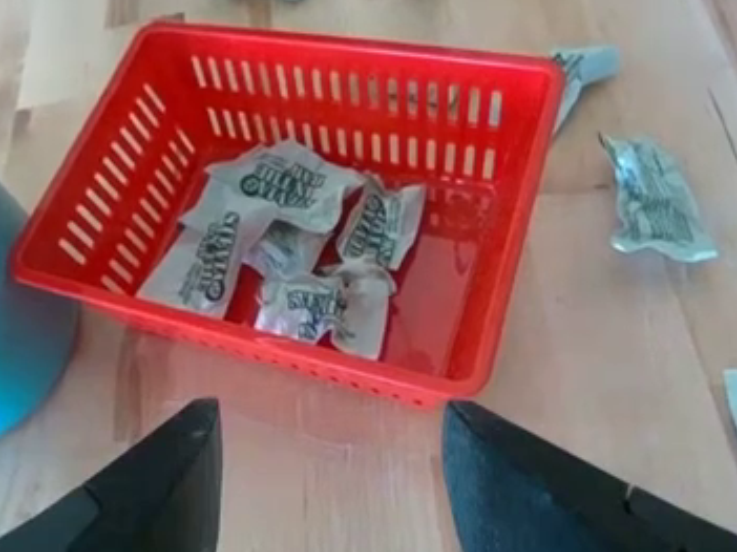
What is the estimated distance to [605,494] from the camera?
0.076 m

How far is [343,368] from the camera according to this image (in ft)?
0.578

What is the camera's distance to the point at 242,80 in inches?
10.03

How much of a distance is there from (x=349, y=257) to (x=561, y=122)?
0.102 metres

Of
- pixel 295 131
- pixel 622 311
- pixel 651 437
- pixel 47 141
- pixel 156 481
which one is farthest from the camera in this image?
pixel 47 141

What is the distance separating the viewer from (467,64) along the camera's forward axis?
223 millimetres

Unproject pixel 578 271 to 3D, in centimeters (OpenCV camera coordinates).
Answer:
(7.1, -0.1, 24.6)

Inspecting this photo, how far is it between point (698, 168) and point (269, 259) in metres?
0.157

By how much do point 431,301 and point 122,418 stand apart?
11.9 centimetres

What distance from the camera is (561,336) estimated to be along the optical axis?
23.6 cm

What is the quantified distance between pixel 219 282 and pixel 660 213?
0.152 m

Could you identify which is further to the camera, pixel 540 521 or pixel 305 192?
pixel 305 192

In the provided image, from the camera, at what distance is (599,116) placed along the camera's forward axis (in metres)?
0.278

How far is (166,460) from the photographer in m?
0.078

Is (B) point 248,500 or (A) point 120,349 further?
(A) point 120,349

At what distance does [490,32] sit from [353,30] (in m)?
0.060

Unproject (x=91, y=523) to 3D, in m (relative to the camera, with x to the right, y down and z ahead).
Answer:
(-0.027, 0.024, 0.061)

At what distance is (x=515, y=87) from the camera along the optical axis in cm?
22.5

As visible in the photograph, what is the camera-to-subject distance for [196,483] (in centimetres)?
7.9

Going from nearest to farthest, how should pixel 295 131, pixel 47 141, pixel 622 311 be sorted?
1. pixel 622 311
2. pixel 295 131
3. pixel 47 141

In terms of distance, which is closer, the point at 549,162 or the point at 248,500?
the point at 248,500

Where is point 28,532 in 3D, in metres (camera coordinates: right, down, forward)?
(-0.032, 0.024, 0.059)

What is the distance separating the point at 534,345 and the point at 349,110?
0.344 feet
